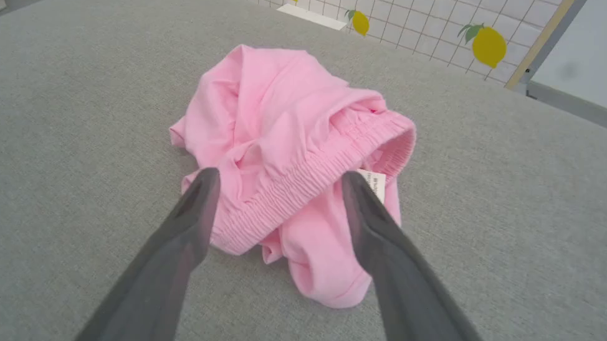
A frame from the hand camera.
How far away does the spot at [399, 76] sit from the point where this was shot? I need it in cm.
35.7 cm or so.

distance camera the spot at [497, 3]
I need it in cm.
I'd say 71.7 cm.

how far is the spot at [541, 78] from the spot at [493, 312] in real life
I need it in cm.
They're about 98.9 cm apart.

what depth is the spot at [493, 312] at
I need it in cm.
Its depth is about 20.3 cm.

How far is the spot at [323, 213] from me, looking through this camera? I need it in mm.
187 mm, roughly.

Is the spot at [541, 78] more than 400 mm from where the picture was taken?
yes

